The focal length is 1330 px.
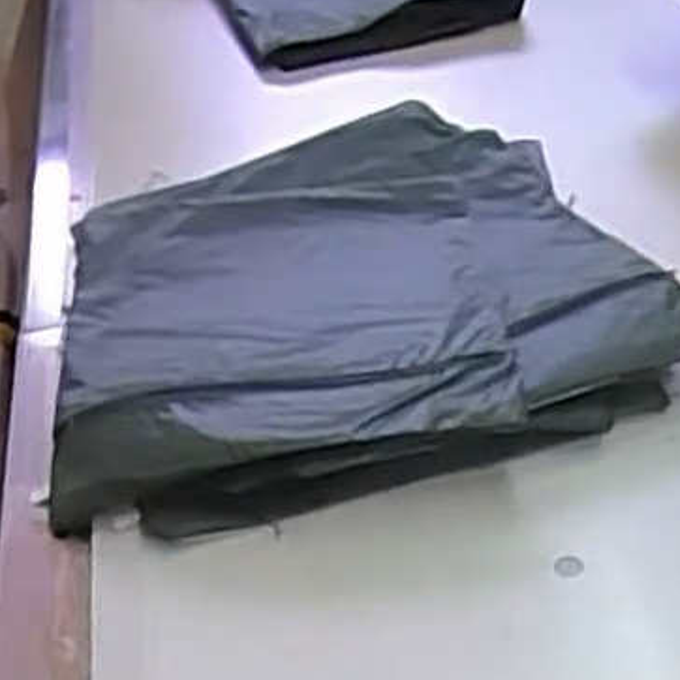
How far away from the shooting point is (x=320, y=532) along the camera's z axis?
0.692 meters

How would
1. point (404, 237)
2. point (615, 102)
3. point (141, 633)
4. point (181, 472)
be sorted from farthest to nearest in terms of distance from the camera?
point (615, 102), point (404, 237), point (181, 472), point (141, 633)

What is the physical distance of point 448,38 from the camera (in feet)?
3.890

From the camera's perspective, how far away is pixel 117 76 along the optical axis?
1.194 meters

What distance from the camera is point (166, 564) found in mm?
677

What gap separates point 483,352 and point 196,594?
217mm

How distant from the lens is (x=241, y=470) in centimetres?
69.5

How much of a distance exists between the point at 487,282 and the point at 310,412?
180mm

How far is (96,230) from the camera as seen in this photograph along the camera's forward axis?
3.098 feet

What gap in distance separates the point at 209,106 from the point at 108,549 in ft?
1.807

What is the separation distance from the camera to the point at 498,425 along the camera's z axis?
0.698 metres

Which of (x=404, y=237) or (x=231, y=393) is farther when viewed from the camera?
(x=404, y=237)

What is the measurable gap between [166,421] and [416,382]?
0.139 m

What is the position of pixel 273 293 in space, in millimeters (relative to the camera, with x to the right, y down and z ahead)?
(-43, -30, 854)

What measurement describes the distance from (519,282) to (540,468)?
0.153m

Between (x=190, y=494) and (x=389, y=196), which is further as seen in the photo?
(x=389, y=196)

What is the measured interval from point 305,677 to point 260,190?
44.1 cm

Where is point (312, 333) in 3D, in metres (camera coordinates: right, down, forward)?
(-0.017, -0.004, 0.808)

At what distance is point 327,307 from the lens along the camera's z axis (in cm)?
83.9

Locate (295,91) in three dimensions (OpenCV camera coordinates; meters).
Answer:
(-0.038, -0.212, 1.134)

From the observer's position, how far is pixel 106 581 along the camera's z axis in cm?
65.9

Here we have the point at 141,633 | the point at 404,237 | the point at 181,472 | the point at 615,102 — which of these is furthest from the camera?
the point at 615,102

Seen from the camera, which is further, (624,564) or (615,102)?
(615,102)
